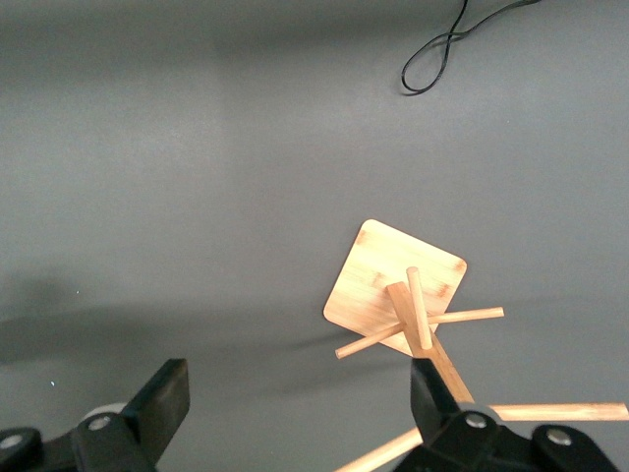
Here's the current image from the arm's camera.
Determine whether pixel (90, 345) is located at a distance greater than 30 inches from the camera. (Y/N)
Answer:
N
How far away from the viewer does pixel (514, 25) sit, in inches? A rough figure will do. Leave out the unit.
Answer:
20
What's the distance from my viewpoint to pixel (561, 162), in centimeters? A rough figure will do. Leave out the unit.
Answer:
52
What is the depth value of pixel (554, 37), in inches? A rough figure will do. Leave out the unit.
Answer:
20
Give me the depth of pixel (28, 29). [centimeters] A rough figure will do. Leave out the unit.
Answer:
53
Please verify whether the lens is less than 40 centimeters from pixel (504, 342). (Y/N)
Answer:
N
